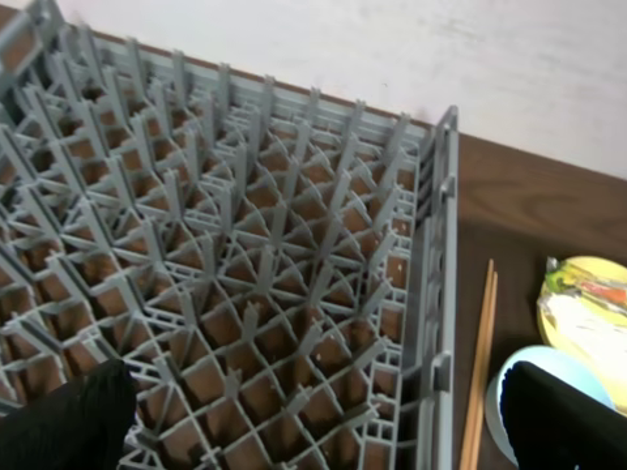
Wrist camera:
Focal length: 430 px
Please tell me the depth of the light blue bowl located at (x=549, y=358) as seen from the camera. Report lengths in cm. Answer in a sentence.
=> The photo places the light blue bowl located at (x=549, y=358) at a depth of 40.9 cm.
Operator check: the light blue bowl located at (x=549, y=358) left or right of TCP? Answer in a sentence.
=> Horizontally, the light blue bowl located at (x=549, y=358) is offset from the gripper to the right.
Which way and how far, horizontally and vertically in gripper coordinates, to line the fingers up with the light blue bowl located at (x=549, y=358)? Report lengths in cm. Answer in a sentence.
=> To center the light blue bowl located at (x=549, y=358) on the tool axis, the gripper moves 22.9 cm to the right and 21.5 cm down.
